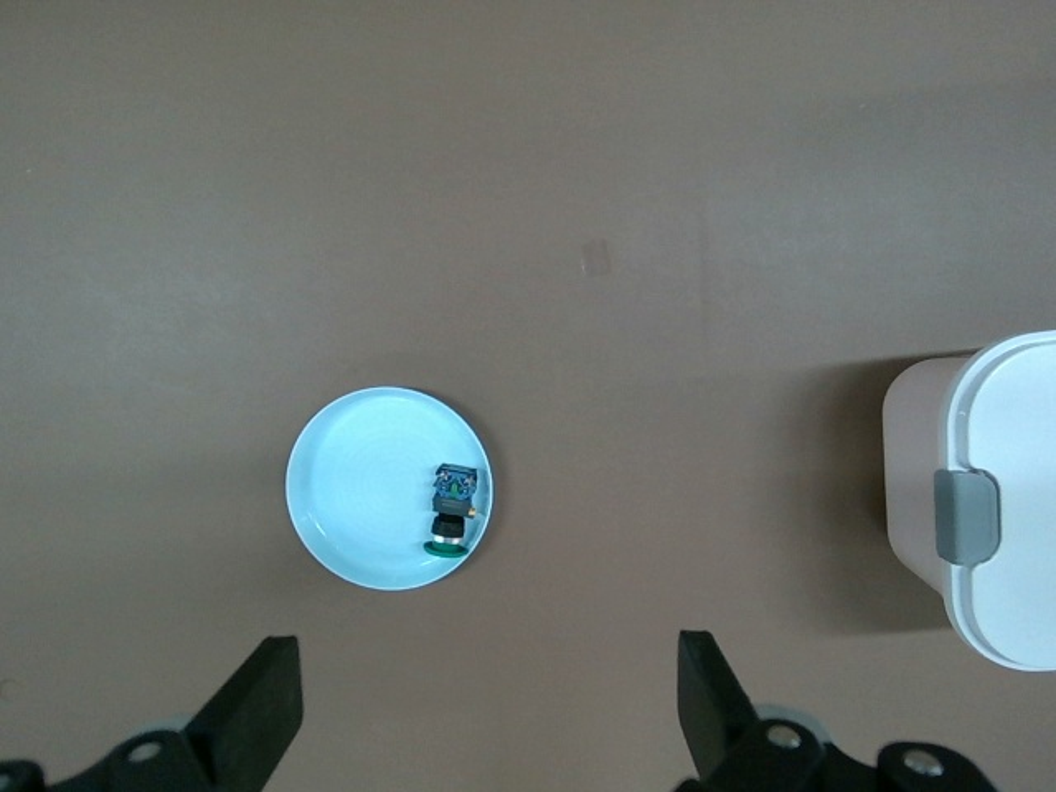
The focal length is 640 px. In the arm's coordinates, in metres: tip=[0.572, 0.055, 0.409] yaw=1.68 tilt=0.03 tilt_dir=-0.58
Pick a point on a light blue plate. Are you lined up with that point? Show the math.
Light blue plate: at (368, 454)
Where the gripper would land: (531, 421)
Error right in the picture ≈ -0.148 m
Error up in the picture ≈ -0.027 m
Picture right, in the arm's axes = (cos(yaw), sin(yaw)) = (cos(1.68), sin(1.68)) = (-0.109, 0.994)
Picture up, in the arm's axes = (-sin(yaw), cos(yaw)) = (-0.994, -0.109)
Move = error right × picture right + error up × picture up = -0.148 × (-0.109, 0.994) + (-0.027) × (-0.994, -0.109) = (0.043, -0.144) m
New position = tip + move = (0.572, 0.055) + (0.043, -0.144) = (0.615, -0.089) m
Length of the move = √(0.043² + (-0.144)²) = 0.150 m
Lined up (within 0.02 m)? 0.150 ≥ 0.02, so no
